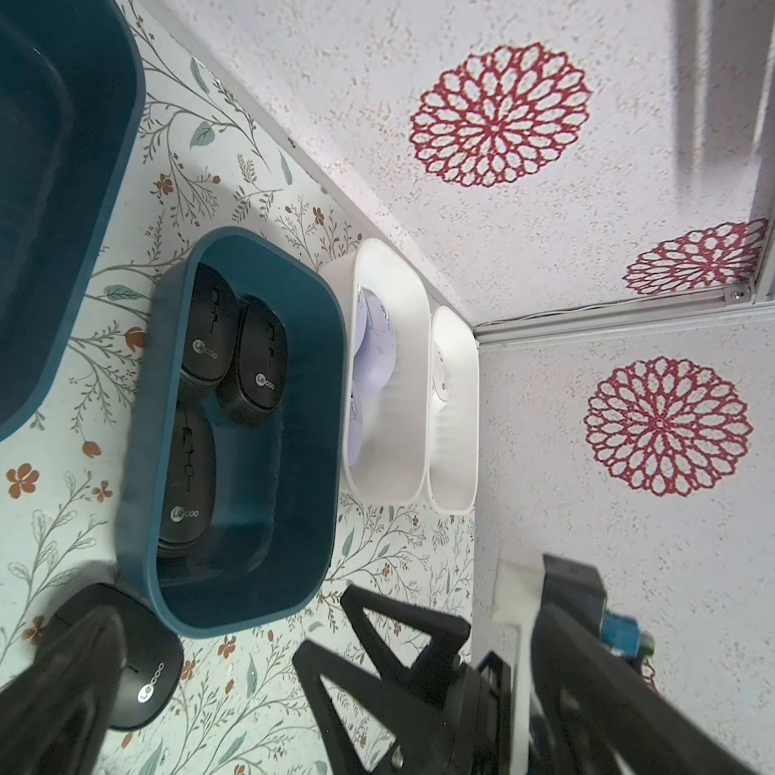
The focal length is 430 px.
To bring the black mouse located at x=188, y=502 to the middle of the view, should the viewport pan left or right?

Left.

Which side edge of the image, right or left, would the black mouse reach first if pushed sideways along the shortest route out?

Left.

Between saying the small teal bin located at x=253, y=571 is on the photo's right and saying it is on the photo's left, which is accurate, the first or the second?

The second.

